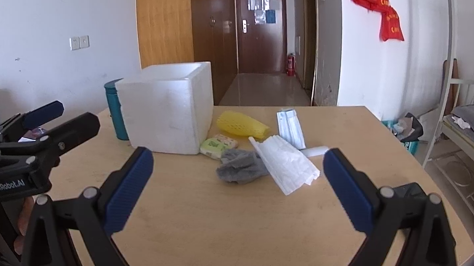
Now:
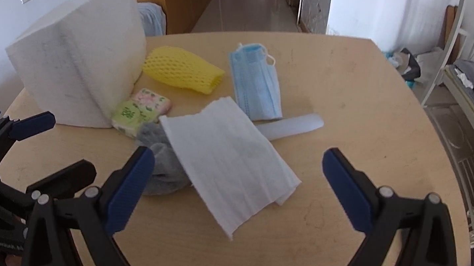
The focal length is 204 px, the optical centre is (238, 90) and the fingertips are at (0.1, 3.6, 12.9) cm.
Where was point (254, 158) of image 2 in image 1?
[296, 161]
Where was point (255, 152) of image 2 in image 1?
[296, 158]
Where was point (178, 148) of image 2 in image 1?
[260, 151]
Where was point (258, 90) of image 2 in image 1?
[293, 135]
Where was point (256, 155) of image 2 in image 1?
[297, 160]
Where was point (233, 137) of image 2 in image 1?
[285, 152]
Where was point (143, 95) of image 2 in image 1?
[219, 137]
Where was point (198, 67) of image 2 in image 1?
[254, 123]
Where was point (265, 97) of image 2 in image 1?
[297, 138]
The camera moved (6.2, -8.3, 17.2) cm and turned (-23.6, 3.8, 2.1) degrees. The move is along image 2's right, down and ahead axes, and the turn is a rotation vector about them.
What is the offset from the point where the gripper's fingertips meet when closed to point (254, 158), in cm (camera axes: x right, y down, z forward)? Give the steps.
Match in image 1: (296, 161)
Lens distortion: too large to triangulate
Depth by eye ≈ 17.1 cm
Right of the camera ≈ 1.4 cm
Down from the camera ≈ 5.9 cm
Offset = (right, down, depth) - fingertips = (1.4, 5.9, 17.1) - (0.1, 3.6, 12.9) = (1.3, 2.3, 4.2) cm
Would closing now pinch that exact spot? no
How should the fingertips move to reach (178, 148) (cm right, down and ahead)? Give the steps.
Match in image 1: (260, 151)
Lens distortion: small
With the camera's turn undone = (260, 151) rotated by (23.6, -3.8, -2.1) degrees = (246, 64)
Parallax in y = 64 - 148 = -84 px
Pixels from centre = 64 - 90 = -26 px
Depth = (focal length * move down - pixels from centre * move ahead) / parallax = (204 * (-8.3) - (-26) * 17.2) / (-84) = (-1693.2 - (-447.2)) / (-84) = -1246 / (-84) = 14.8 cm
Right of the camera ≈ -4.6 cm
Down from the camera ≈ 4.5 cm
Offset = (right, down, depth) - fingertips = (-4.6, 4.5, 14.8) - (0.1, 3.6, 12.9) = (-4.7, 0.9, 1.9) cm
Would closing now pinch that exact spot? no
